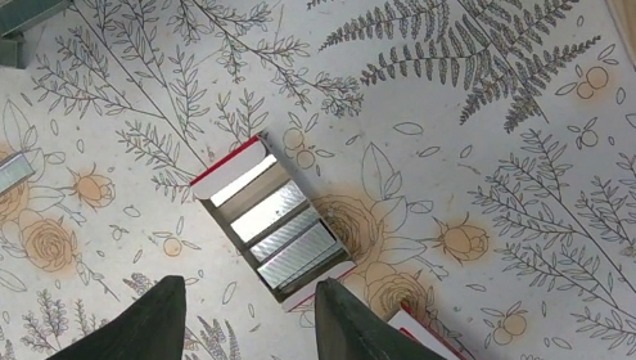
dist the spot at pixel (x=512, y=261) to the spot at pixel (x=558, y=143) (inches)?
2.1
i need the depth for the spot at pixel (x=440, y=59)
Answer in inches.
9.5
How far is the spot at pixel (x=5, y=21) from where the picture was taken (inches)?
9.5
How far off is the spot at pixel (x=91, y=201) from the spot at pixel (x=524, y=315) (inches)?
8.1
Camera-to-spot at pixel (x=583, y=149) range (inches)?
9.6
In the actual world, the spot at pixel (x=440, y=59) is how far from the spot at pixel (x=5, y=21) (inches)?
7.6
